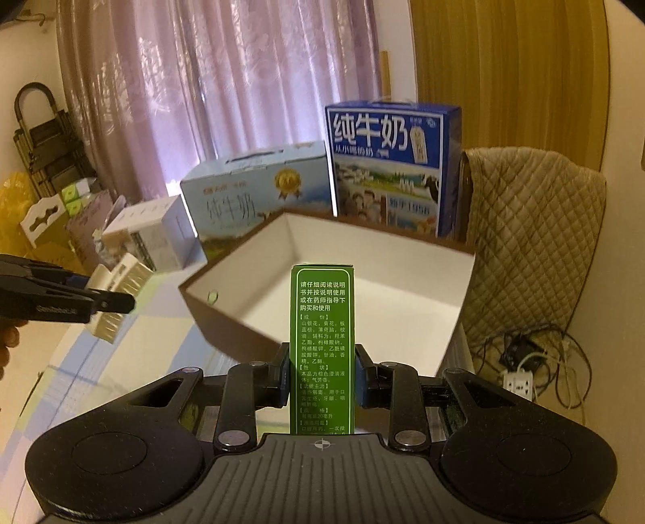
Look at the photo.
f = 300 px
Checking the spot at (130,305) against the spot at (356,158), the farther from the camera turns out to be the spot at (356,158).
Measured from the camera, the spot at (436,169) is 42.2 centimeters away.
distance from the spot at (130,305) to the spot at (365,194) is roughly 43.5 centimeters
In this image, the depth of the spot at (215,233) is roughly 56.2 centimeters.
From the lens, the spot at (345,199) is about 57.4 centimeters away.
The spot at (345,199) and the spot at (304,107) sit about 91.9 centimeters from each other.
